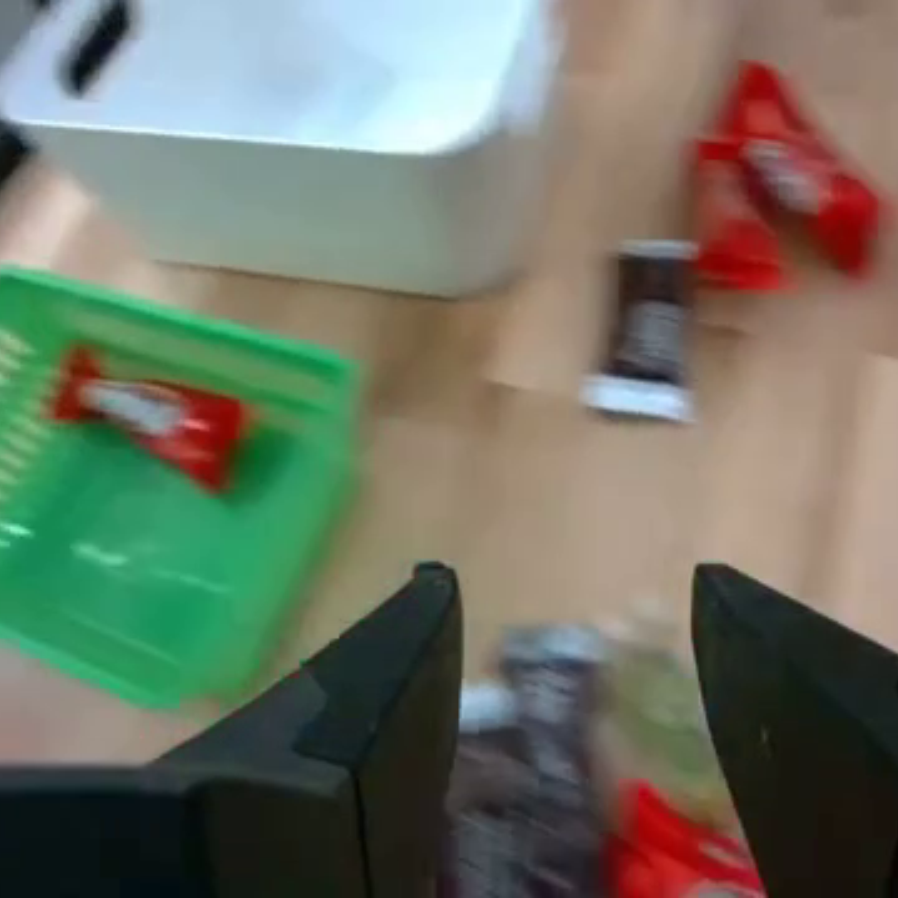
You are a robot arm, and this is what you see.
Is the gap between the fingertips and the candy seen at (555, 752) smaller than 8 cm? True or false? false
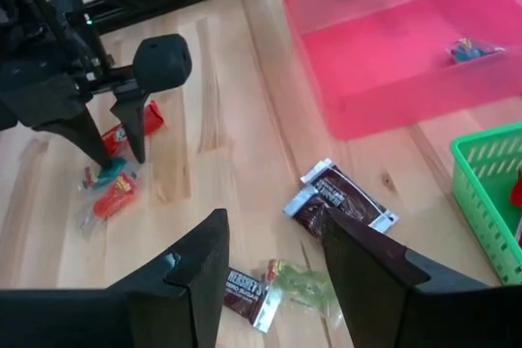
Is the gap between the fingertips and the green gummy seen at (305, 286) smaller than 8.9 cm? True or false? false
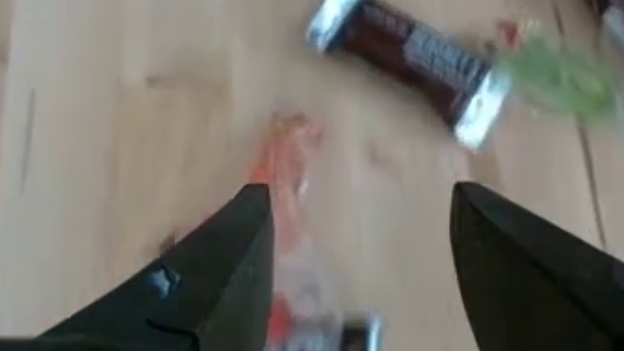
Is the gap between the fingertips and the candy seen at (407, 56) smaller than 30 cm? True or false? true
